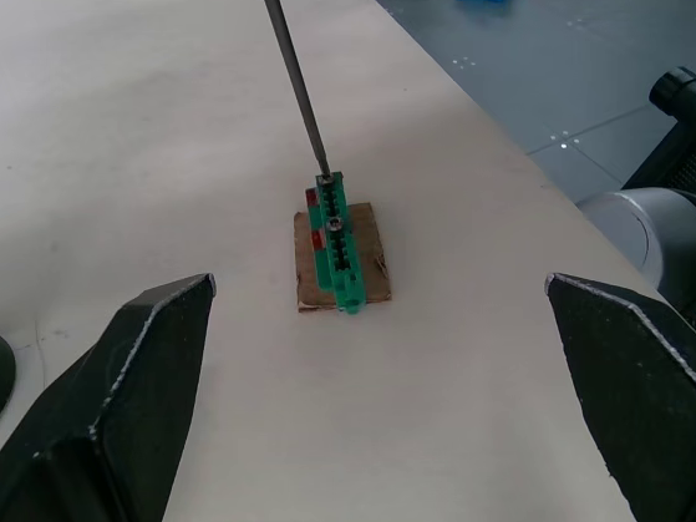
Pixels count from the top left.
Operator: Which one is less deep in the scene, the spot at pixel (188, 80) or the spot at pixel (431, 333)?
Robot: spot at pixel (431, 333)
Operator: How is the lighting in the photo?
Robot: The lighting is soft and somewhat dim, with faint shadows and no harsh glare on the table.
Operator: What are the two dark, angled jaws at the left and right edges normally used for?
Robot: They are normally used to close around an object and grip it.
Operator: Between the spot at pixel (279, 359) and the small green block at (339, 251), how far is it? (Unit: cm) Digits only.
Robot: 3.5
Operator: Give the range difference of the small green block at (339, 251) relative to the spot at pixel (135, 309). (Unit: cm) Digits only.
Robot: 6.8
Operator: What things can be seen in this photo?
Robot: A green plastic part with red bits, a piece of brown cardboard, a thin metal rod, a pale tabletop, two dark gripper fingers and some black and grey equipment at the right edge.
